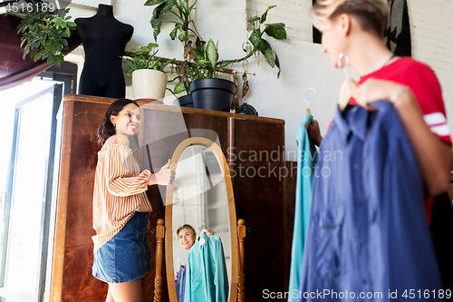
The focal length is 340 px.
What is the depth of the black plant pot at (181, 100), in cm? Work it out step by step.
Edge pixels: (173, 102), (193, 104)
Real size ~ 13.1 cm
Size in pixels = sqrt((193 - 173)**2 + (104 - 102)**2) = 20 px
Distance = focal length * real size / size in pixels = 340 * 13.1 / 20 = 222.7 cm
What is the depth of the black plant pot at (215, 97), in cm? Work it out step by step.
Edge pixels: (190, 90), (235, 90)
Real size ~ 27.3 cm
Size in pixels = 235 - 190 = 45 px
Distance = focal length * real size / size in pixels = 340 * 27.3 / 45 = 206.3 cm
